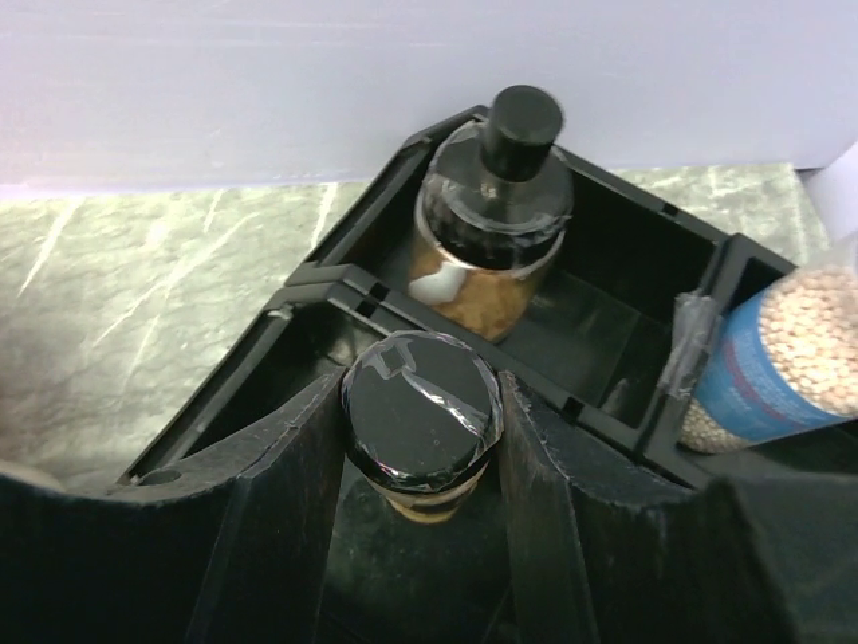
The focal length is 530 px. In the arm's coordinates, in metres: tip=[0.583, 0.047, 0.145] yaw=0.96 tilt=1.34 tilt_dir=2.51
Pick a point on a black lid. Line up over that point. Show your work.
Black lid: at (421, 399)
Going straight down, the gripper lands at: (420, 384)
Error right in the image ≈ 0.000 m
Error up in the image ≈ -0.010 m
Image right, in the arm's axes = (cos(yaw), sin(yaw)) = (cos(0.96), sin(0.96)) = (0.574, 0.819)
Image up, in the arm's axes = (-sin(yaw), cos(yaw)) = (-0.819, 0.574)
Move = error right × image right + error up × image up = 0.000 × (0.574, 0.819) + (-0.010) × (-0.819, 0.574) = (0.008, -0.006) m
New position = tip + move = (0.583, 0.047) + (0.008, -0.006) = (0.591, 0.041) m
Length of the move = √(0.008² + (-0.006)²) = 0.010 m
Lined up to begin with (within 0.02 m)? 0.010 < 0.02, so yes
